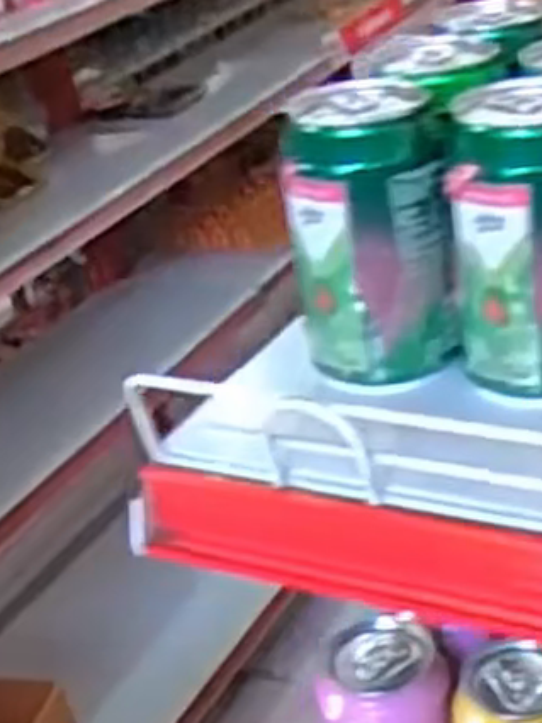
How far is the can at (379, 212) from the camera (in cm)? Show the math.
Edges: (354, 79), (377, 385)
Physical span: about 12.3 cm
Apparent span = sqrt((377 - 354)^2 + (385 - 79)^2) = 307 px
Focal length: about 1190 px
Distance from the camera = focal length * physical span / apparent span = 1190 * 12.3 / 307 = 47.7 cm
